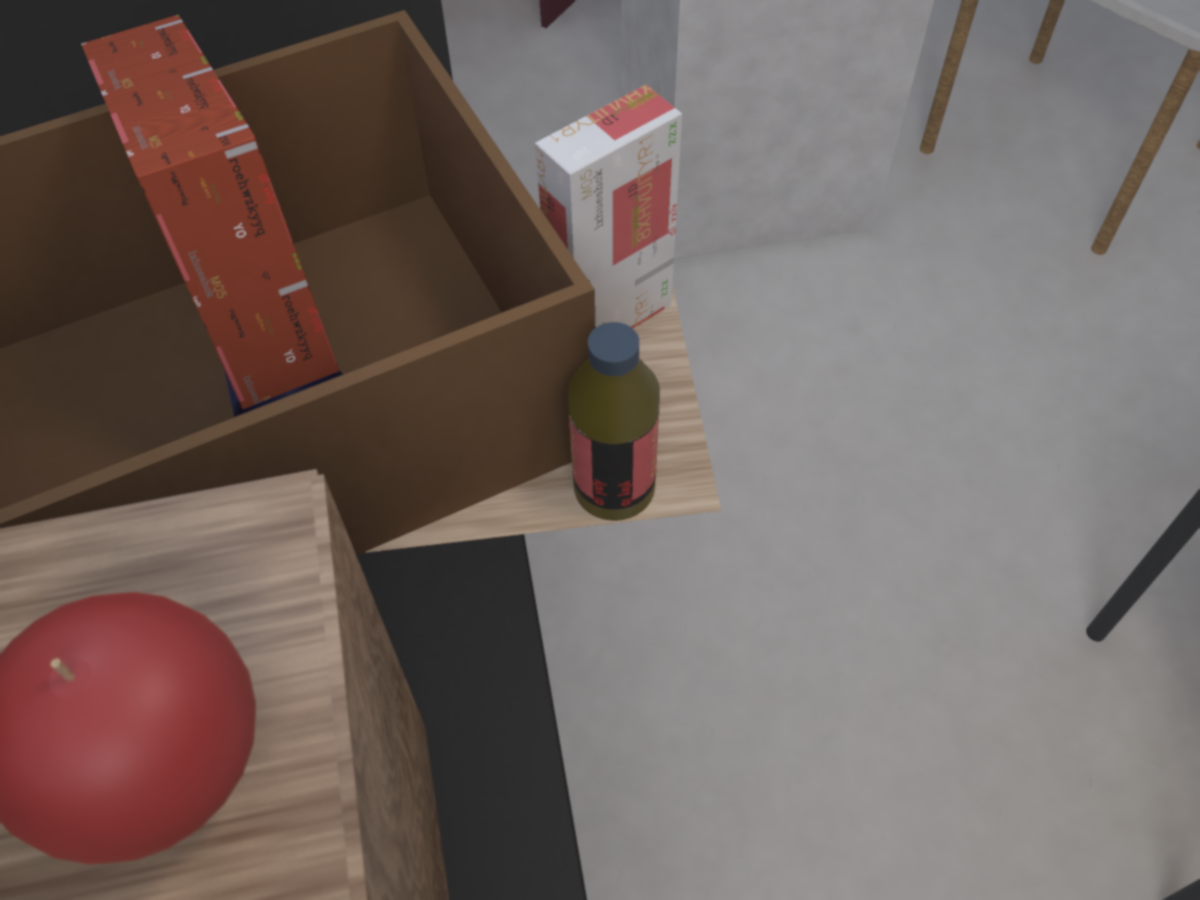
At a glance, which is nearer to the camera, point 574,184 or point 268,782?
point 268,782

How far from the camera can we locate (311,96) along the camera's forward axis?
0.819m

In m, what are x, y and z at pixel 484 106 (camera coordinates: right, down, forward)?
(-0.234, -0.696, 2.297)

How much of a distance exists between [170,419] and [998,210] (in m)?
1.723

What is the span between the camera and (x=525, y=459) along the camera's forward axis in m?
0.767

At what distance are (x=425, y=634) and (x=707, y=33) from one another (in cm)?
122.0

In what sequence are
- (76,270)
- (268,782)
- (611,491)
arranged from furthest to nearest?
(76,270)
(611,491)
(268,782)

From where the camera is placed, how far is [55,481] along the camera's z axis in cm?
79.1

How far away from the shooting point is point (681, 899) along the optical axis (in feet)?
4.740

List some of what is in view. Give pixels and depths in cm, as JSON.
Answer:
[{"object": "bottle", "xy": [614, 425], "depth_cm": 67.9}]

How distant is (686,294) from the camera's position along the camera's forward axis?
6.595 ft

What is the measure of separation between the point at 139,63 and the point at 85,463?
279 millimetres

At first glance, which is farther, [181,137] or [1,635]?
[181,137]

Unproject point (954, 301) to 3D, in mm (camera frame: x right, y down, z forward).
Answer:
(623, -261, 1993)

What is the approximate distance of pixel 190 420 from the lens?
81.9 centimetres

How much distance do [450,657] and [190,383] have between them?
300 millimetres

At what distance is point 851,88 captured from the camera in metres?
1.803

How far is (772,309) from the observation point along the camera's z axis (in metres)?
1.988
